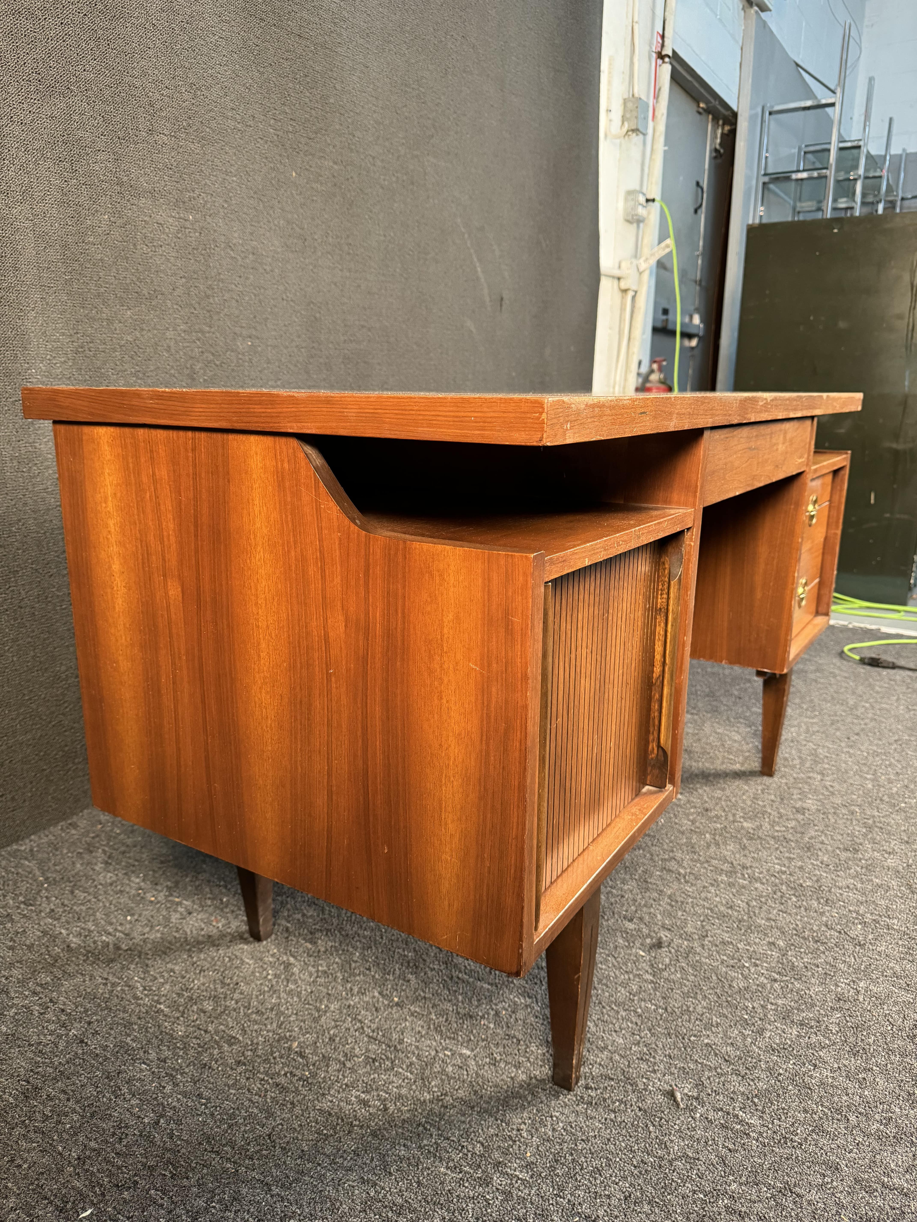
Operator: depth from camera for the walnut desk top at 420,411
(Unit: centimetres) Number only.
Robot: 135.9
